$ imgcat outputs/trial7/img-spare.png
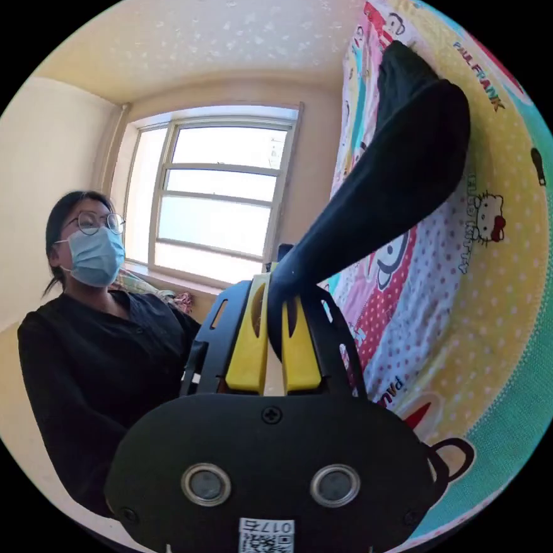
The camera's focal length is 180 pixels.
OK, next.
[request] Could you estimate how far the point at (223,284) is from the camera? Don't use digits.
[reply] Sixty-seven inches
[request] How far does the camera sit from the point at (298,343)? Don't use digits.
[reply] Three inches
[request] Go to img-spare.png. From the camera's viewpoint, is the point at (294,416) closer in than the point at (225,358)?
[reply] Yep
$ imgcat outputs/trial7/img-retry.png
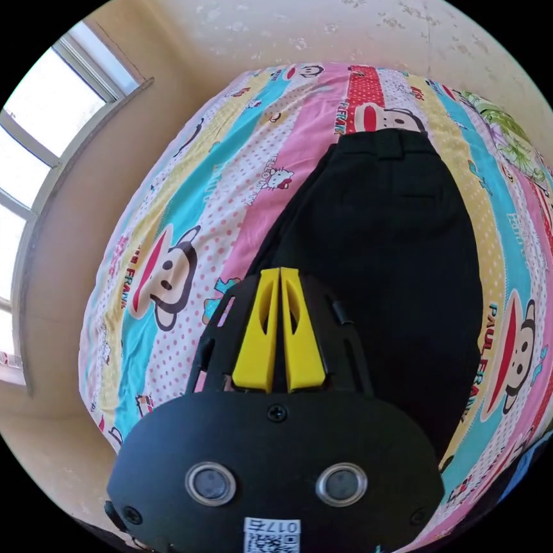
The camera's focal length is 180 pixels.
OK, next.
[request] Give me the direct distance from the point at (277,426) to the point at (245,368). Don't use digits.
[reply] One inch
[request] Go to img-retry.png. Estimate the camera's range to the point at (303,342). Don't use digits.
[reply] Three inches
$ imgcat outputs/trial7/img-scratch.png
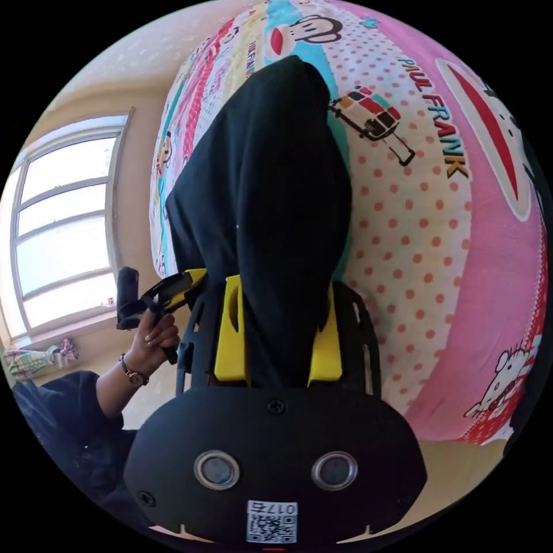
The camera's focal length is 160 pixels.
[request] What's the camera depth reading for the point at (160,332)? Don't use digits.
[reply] Nine inches
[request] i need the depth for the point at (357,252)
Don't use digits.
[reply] Four inches
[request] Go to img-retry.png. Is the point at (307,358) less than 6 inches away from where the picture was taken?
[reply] Yep
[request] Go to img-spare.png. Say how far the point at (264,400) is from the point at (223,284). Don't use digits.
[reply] Sixty-eight inches
